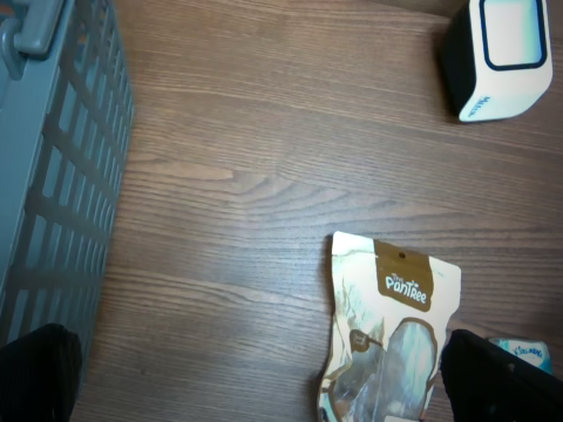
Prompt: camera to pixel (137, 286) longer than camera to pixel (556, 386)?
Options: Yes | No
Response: Yes

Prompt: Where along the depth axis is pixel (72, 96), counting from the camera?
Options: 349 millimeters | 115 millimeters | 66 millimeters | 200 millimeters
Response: 200 millimeters

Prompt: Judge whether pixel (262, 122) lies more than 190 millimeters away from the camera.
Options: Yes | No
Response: Yes

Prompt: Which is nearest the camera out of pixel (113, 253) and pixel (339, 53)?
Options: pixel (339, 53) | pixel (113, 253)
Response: pixel (113, 253)

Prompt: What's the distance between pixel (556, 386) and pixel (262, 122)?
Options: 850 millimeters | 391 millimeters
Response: 391 millimeters

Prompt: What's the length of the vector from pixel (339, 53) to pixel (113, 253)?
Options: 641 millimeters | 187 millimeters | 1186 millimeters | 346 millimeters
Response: 346 millimeters

